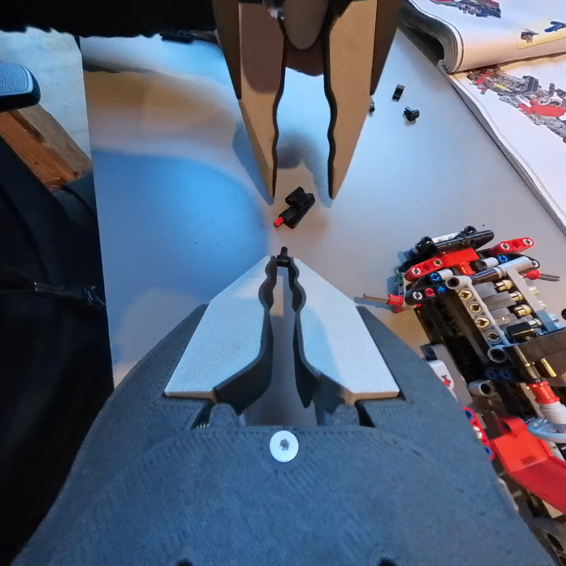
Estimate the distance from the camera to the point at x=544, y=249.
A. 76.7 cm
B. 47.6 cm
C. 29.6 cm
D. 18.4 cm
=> D
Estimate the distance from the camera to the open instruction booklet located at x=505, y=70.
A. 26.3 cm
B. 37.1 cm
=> A
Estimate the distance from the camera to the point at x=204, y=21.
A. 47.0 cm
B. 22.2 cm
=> B
